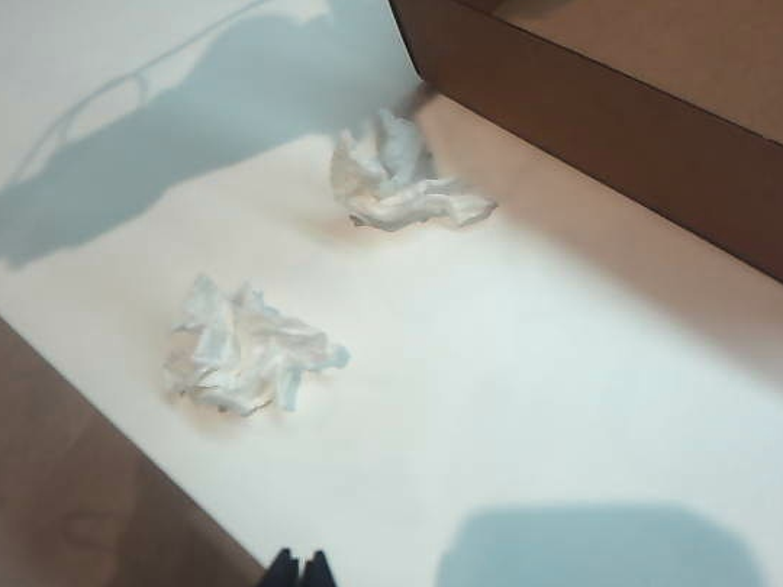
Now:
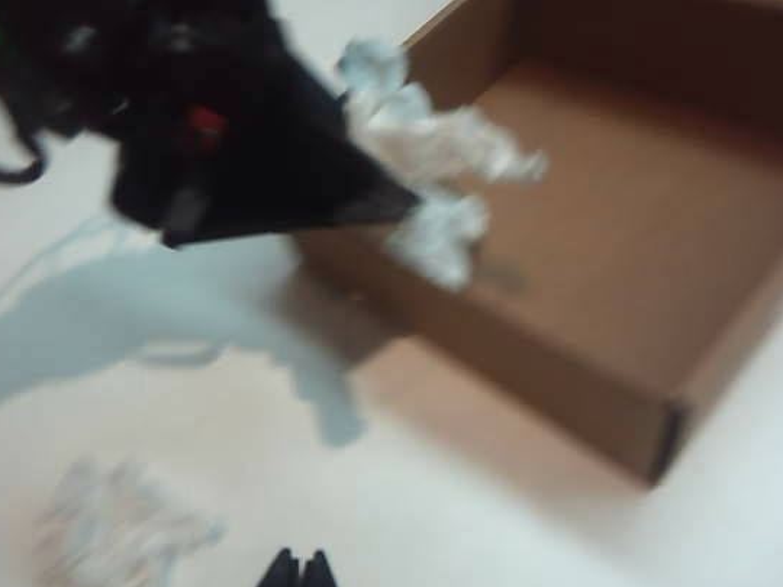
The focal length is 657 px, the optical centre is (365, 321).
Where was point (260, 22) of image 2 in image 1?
moved
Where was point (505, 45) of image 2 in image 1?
out of view
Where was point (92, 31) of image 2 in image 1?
moved
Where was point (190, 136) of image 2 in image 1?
moved
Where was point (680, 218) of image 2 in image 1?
out of view
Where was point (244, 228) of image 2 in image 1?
moved
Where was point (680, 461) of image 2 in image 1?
out of view
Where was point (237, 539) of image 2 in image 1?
[364, 364]
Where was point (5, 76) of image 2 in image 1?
moved
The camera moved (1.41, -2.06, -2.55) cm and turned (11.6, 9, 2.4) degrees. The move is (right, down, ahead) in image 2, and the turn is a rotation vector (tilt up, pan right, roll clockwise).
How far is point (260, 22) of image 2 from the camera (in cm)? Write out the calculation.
In image 1: it moved, so can't triangulate
Depth by eye ≈ 17.0 cm
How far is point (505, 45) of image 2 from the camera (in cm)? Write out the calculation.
In image 1: out of view, so can't triangulate
Depth by eye ≈ 37.8 cm
